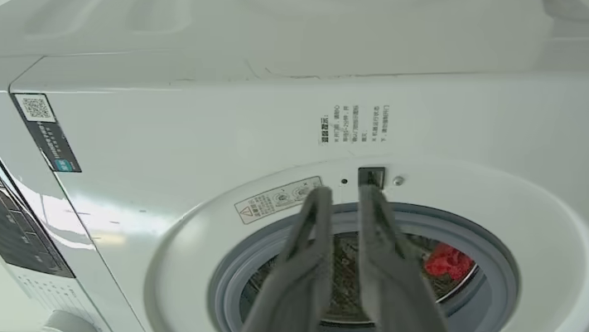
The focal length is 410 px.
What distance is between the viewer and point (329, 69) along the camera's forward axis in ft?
0.883

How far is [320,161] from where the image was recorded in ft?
0.981

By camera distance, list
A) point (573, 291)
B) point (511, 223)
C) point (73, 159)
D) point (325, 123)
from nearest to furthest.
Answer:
point (325, 123)
point (73, 159)
point (511, 223)
point (573, 291)

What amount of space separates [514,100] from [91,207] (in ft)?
1.093

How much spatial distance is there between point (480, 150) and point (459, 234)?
110 millimetres

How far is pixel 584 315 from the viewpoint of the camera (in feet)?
1.352

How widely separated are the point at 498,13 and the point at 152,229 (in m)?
0.356

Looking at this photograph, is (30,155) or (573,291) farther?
(573,291)

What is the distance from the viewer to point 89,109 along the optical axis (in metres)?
0.287

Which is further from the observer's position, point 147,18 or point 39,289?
point 39,289

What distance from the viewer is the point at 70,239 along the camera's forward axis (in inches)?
14.78

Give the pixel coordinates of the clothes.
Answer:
[448,261]

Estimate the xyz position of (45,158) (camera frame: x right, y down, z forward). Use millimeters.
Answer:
(-183, -6, 318)

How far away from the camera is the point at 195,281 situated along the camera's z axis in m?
0.426

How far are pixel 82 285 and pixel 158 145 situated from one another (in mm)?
211

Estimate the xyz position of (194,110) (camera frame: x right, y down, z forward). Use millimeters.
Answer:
(-66, -37, 282)

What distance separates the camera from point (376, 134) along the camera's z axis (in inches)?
11.11

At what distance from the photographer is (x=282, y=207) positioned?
1.176 feet
